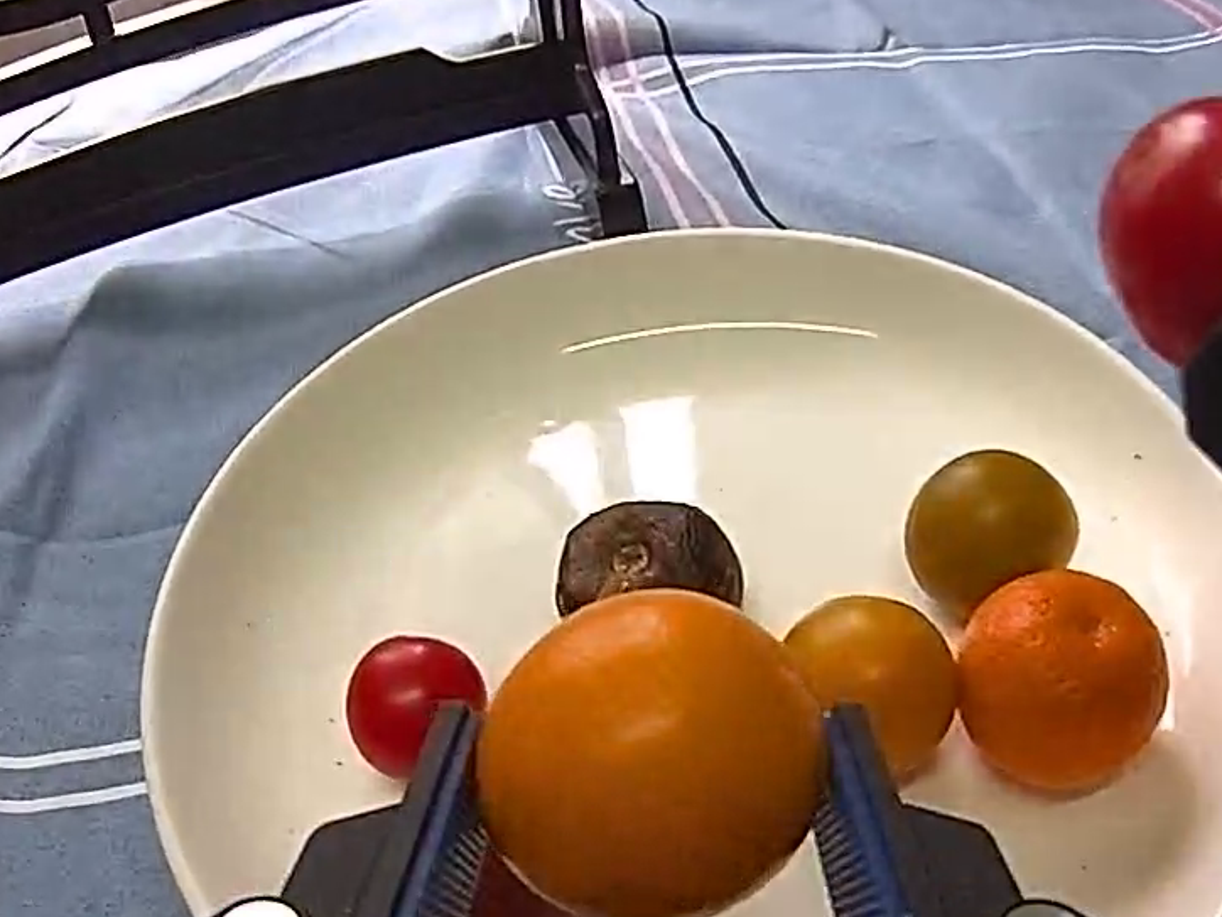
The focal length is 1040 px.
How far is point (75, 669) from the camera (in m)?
0.251
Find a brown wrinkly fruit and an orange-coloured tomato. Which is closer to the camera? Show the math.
Brown wrinkly fruit: at (647, 551), depth ≈ 22.9 cm
Orange-coloured tomato: at (655, 757), depth ≈ 9.9 cm
Depths: 9.9 < 22.9
Closer to the camera: orange-coloured tomato
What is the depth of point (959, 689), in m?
0.197
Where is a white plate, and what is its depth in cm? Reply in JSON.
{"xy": [360, 450], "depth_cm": 27.2}
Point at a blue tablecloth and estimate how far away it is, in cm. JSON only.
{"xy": [22, 652], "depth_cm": 25.4}
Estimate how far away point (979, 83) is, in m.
0.449
